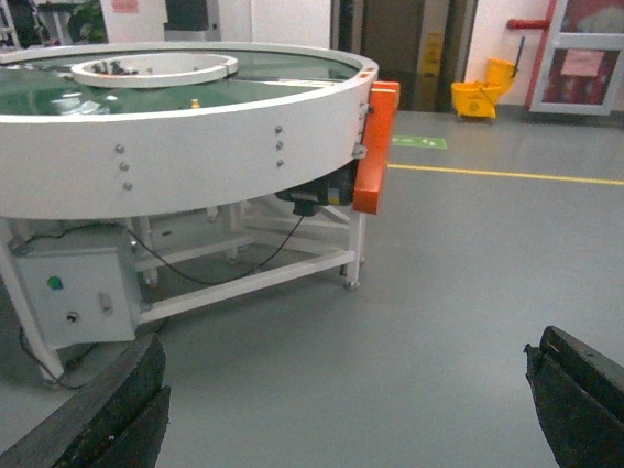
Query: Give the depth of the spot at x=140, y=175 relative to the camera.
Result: I'd say 1035 mm.
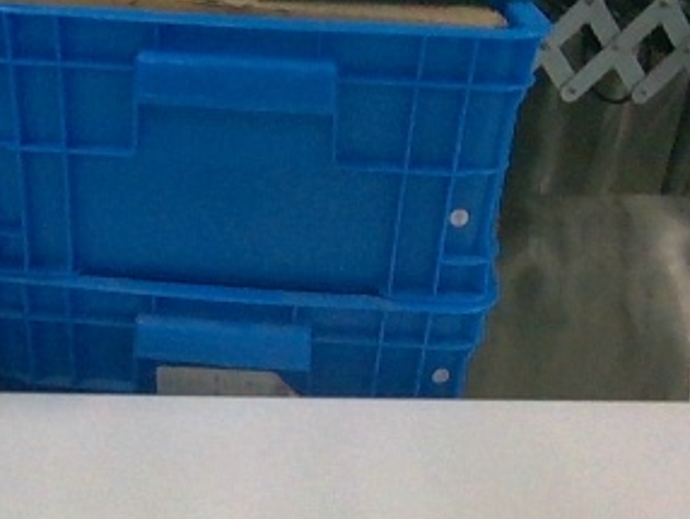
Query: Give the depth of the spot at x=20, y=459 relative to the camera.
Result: I'd say 477 mm.
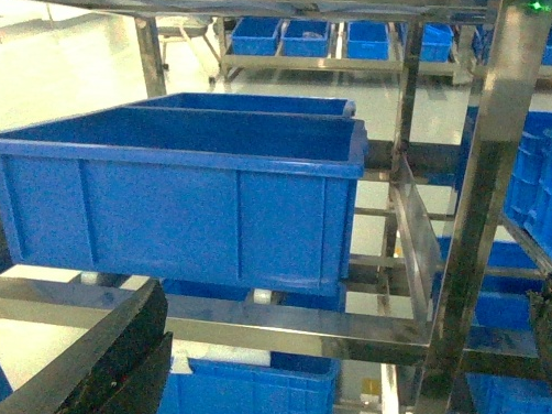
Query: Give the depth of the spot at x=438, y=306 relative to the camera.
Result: I'd say 427 mm.
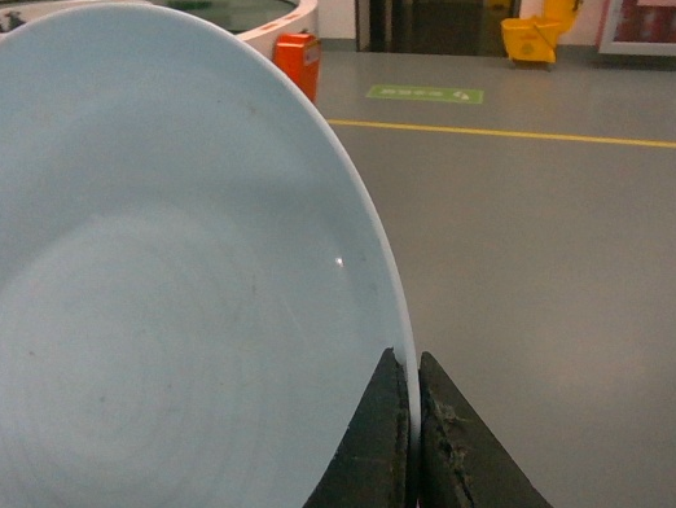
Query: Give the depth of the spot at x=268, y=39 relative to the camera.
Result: I'd say 1173 mm.
